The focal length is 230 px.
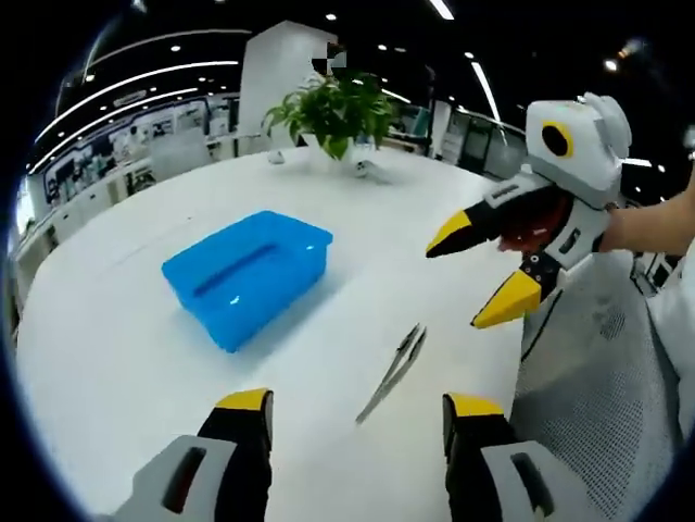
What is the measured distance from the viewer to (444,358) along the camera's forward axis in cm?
21.0

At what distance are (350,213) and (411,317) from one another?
262 millimetres

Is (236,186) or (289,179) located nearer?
(236,186)

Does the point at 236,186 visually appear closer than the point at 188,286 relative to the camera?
No

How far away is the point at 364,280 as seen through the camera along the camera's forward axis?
28.6 cm

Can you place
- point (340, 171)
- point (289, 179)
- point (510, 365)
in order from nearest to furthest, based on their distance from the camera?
1. point (510, 365)
2. point (289, 179)
3. point (340, 171)

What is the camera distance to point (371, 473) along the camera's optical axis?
12.3 cm

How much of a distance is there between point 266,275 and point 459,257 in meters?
0.305

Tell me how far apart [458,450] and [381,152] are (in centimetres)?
136.5

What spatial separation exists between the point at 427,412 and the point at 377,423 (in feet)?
0.146

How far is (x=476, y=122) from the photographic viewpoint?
3851mm

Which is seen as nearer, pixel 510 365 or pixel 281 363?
pixel 281 363

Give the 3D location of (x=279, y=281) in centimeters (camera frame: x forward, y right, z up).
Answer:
(20.5, -7.5, 0.0)

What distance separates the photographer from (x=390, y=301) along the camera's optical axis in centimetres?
26.3

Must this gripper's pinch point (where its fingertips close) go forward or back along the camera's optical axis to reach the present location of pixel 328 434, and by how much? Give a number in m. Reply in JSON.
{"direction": "forward", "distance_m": 0.028}

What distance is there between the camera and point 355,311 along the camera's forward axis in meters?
0.245

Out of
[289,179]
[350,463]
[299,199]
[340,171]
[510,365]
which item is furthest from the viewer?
[340,171]

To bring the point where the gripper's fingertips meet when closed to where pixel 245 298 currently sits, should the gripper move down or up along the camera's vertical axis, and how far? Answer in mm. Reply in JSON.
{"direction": "up", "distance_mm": 44}

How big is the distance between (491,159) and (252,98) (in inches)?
192.73

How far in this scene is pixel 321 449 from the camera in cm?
13.4

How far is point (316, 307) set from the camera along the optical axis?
24.1 centimetres

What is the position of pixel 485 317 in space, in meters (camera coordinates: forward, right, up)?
(0.124, 0.077, -0.022)

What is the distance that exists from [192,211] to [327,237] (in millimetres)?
365

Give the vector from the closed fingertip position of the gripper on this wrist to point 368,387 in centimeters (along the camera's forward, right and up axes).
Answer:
(6.4, 0.4, -3.2)

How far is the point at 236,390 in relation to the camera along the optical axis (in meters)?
0.155

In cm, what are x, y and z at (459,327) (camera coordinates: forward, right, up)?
(24.4, 11.6, -5.5)

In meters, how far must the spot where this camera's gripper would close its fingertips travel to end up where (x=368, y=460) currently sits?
0.076
